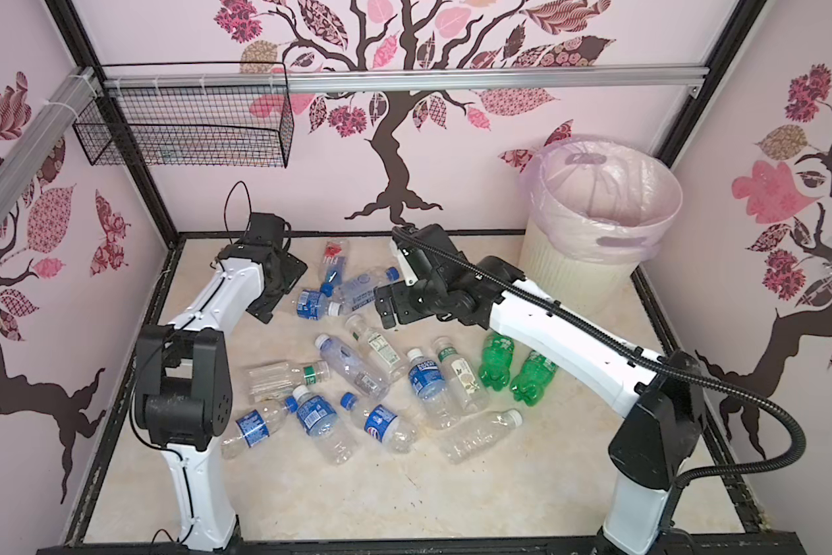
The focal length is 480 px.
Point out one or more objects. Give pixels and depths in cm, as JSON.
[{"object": "square clear bottle green ring", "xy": [271, 380], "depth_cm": 95.3}, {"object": "clear empty bottle white cap", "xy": [457, 443], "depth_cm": 88.1}]
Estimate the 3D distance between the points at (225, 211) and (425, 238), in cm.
45.6
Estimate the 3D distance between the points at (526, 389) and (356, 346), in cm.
34.4
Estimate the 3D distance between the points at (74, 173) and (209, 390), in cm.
56.0
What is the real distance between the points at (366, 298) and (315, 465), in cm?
36.2
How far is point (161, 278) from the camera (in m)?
1.206
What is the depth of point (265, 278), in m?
0.712
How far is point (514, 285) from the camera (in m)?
0.565
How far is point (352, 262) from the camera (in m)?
1.182
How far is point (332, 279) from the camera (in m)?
1.083
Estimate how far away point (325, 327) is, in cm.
105.6
